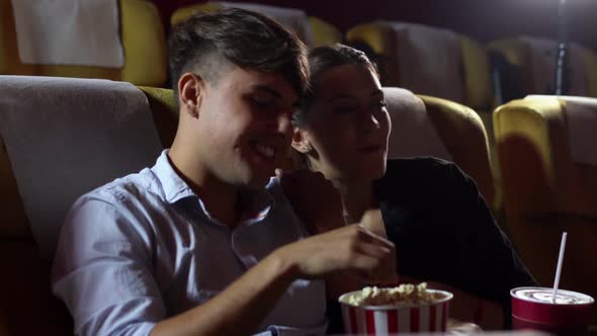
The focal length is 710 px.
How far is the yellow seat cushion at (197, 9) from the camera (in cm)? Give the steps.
Edges: (169, 21), (219, 4)
Real size ~ 18.4 cm
Size in pixels = sqrt((219 - 169)**2 + (21 - 4)**2) = 53 px
Depth = focal length * real size / size in pixels = 710 * 18.4 / 53 = 246.5 cm
